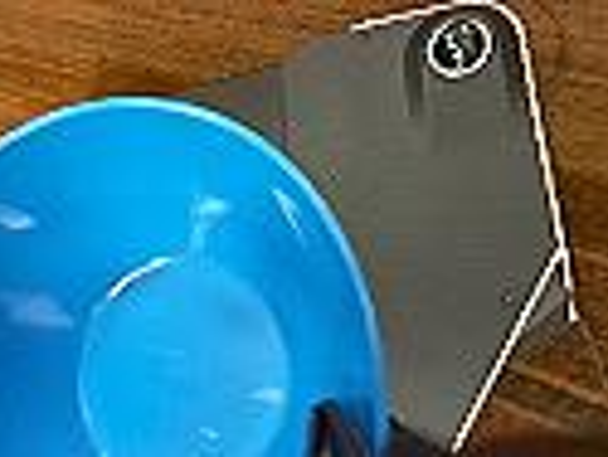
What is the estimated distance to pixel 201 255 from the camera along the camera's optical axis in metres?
0.191

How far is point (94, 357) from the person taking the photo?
17.9 centimetres

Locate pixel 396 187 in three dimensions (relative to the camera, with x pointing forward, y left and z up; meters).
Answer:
(0.416, -0.086, 0.039)

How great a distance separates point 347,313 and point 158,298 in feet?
0.311

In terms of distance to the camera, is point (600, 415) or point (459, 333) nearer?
point (459, 333)

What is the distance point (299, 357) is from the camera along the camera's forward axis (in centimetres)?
16.4

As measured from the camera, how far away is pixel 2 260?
0.163 meters

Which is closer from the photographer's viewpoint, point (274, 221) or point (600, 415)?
point (274, 221)

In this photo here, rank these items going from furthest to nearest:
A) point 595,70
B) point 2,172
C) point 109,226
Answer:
point 595,70, point 109,226, point 2,172

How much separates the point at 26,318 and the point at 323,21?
672mm

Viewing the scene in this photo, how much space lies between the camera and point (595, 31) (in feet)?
1.887

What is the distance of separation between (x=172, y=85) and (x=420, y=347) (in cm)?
66.2

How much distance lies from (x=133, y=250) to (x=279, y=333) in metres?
0.074

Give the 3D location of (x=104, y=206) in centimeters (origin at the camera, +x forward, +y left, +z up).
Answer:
(17.5, 8.1, 0.9)

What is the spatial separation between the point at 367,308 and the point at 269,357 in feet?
0.248

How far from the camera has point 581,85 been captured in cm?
56.8

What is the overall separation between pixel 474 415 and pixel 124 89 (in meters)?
0.845

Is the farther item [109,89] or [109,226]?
[109,89]

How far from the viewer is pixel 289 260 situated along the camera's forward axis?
0.156 meters

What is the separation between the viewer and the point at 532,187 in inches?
14.97

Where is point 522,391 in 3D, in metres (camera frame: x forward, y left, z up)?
(0.610, -0.295, -0.221)

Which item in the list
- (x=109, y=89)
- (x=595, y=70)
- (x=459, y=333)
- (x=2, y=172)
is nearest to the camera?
(x=2, y=172)

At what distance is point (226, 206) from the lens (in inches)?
6.60
